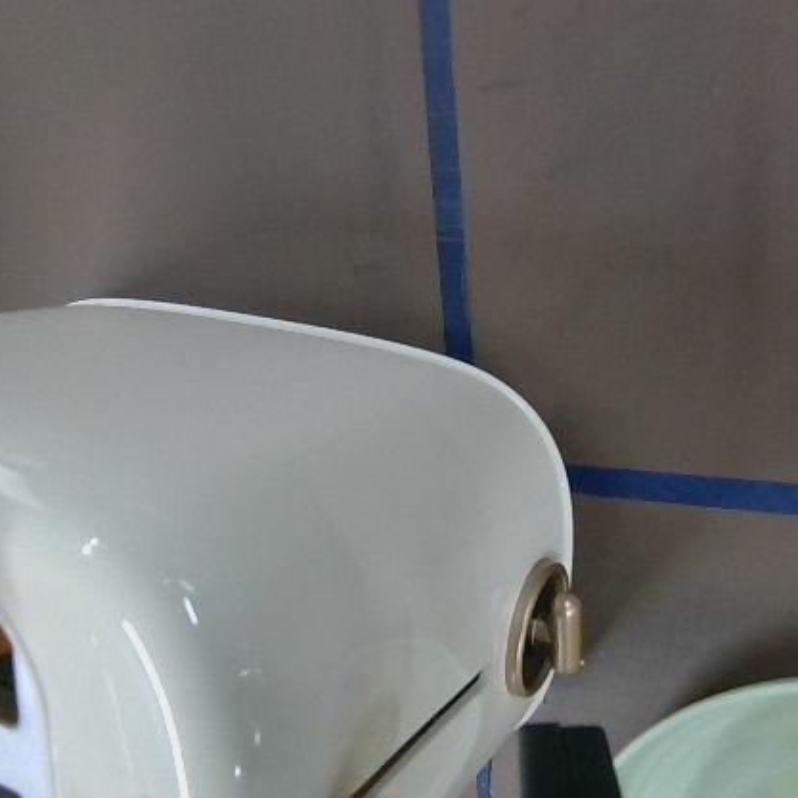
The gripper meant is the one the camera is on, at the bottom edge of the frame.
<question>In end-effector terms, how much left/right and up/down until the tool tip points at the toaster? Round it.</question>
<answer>0.05 m to the left, 0.04 m up</answer>
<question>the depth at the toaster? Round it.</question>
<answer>0.16 m</answer>
